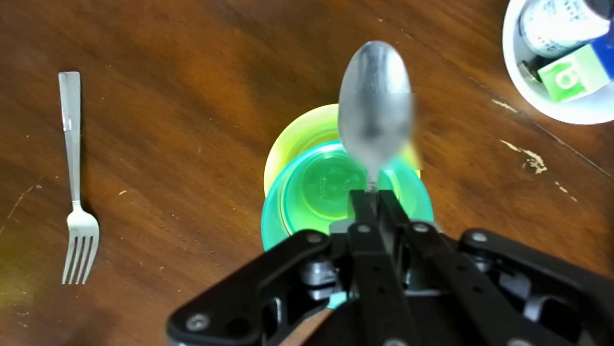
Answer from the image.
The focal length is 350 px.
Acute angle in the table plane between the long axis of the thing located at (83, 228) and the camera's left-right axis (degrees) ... 87 degrees
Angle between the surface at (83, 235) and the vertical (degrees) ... 86 degrees
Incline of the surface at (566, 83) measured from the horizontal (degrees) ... 74 degrees
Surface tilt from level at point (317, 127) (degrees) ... 34 degrees
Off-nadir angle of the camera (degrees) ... 6 degrees
